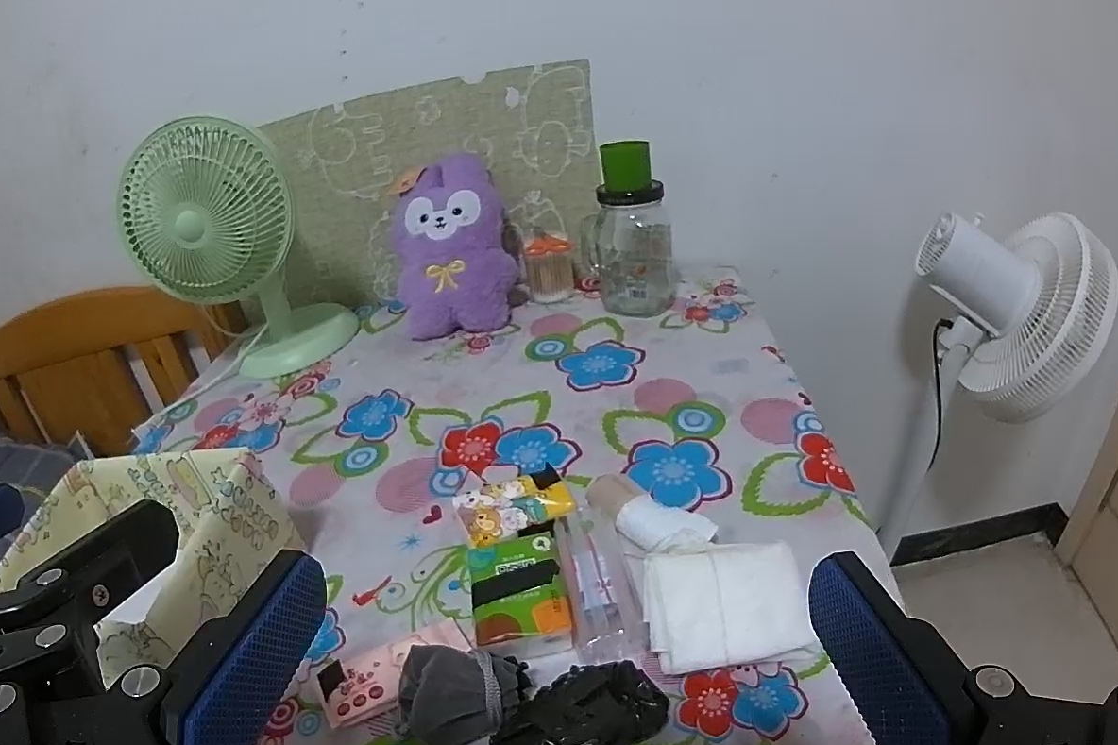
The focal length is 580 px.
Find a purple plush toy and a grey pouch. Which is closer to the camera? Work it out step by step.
Purple plush toy: pixel (454, 259), depth ≈ 62.2 cm
Grey pouch: pixel (459, 693), depth ≈ 24.1 cm
Compare the depths: 24.1 < 62.2
Answer: grey pouch
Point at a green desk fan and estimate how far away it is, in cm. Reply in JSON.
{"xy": [204, 235], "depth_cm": 49.5}
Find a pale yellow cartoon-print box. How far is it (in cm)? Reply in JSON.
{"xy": [232, 499], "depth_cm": 29.9}
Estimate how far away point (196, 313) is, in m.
0.751
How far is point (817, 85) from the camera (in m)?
0.611
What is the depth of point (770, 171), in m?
0.675
